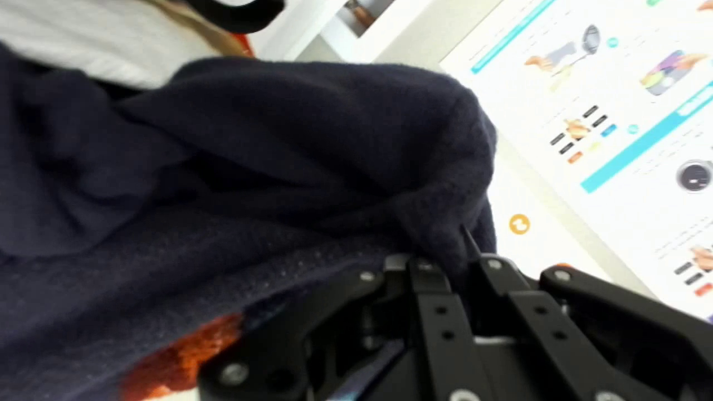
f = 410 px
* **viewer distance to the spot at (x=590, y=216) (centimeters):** 59.9
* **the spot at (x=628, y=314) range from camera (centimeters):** 10.3
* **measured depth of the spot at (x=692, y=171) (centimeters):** 55.8
